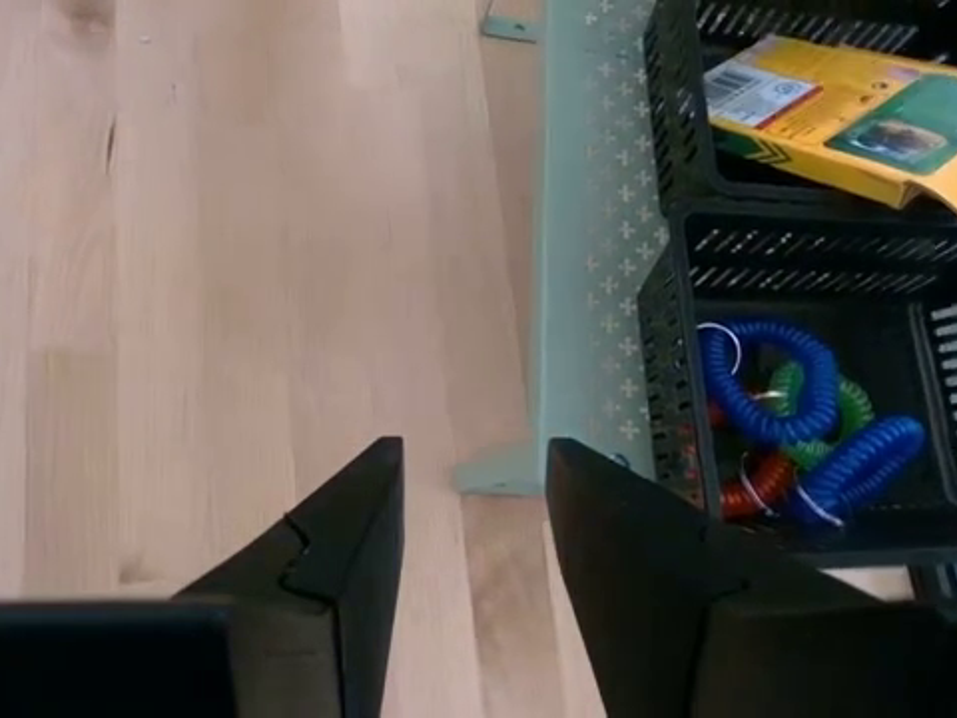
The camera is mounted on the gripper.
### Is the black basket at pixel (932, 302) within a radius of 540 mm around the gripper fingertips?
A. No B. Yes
B

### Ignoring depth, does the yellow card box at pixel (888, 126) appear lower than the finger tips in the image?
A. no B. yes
A

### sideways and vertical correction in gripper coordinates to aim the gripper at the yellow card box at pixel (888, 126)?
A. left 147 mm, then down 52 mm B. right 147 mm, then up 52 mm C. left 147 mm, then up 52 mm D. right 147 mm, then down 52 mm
B

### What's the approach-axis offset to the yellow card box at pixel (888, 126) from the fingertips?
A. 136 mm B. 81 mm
A

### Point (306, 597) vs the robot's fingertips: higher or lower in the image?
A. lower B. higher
A

